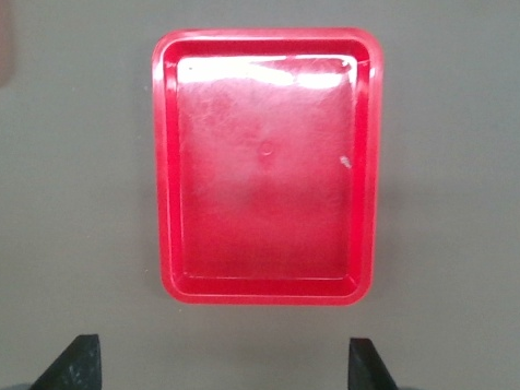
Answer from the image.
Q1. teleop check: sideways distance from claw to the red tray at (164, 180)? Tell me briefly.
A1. Best guess: 9.9 cm left.

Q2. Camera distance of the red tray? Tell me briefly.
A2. That's 51.3 cm.

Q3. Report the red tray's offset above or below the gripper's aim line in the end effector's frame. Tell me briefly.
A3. I'd say 3.5 cm up.

